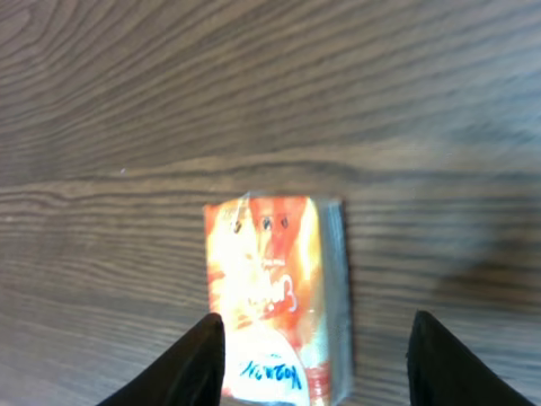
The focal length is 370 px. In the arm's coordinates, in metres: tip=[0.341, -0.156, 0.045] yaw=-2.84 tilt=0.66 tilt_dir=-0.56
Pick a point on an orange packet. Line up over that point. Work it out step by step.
Orange packet: pixel (276, 240)
Where the gripper would land: (368, 296)
Error right in the picture: about -0.026 m
Error up in the picture: about 0.022 m
Picture right, in the arm's axes = (cos(yaw), sin(yaw)) = (cos(-2.84), sin(-2.84)) = (-0.955, -0.297)
Picture up, in the arm's axes = (-sin(yaw), cos(yaw)) = (0.297, -0.955)
Move = error right * picture right + error up * picture up = -0.026 * (-0.955, -0.297) + 0.022 * (0.297, -0.955) = (0.031, -0.013) m
Target = tip + move = (0.341, -0.156) + (0.031, -0.013) = (0.372, -0.169) m
Length of the move = sqrt(0.031^2 + (-0.013)^2) = 0.034 m
Already lined up (within 0.02 m)? 0.034 >= 0.02, so no
